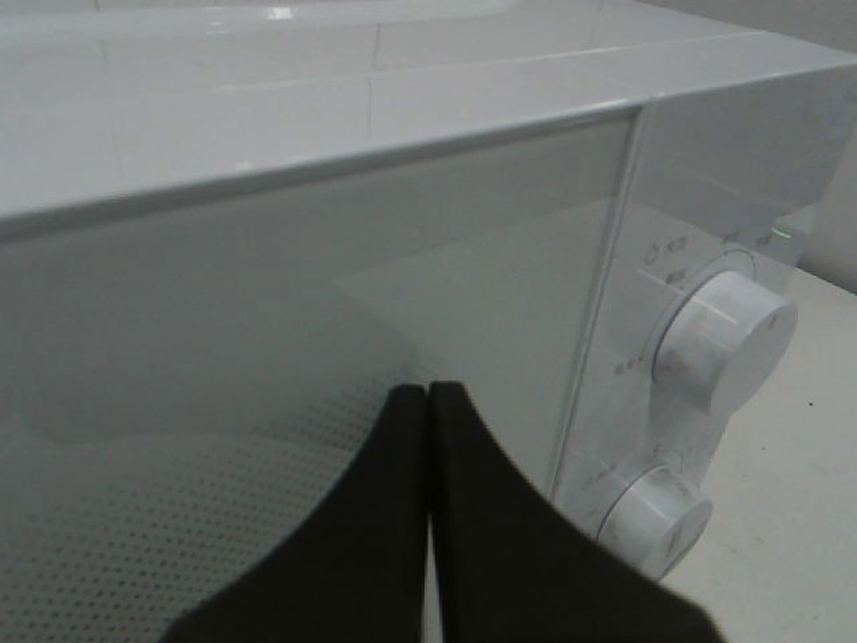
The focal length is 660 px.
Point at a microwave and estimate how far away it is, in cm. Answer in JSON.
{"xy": [277, 215], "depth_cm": 9.4}
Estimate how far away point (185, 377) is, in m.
0.096
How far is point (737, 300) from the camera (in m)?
0.174
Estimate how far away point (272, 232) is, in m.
0.094
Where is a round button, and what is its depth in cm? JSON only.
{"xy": [725, 342], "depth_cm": 16.9}
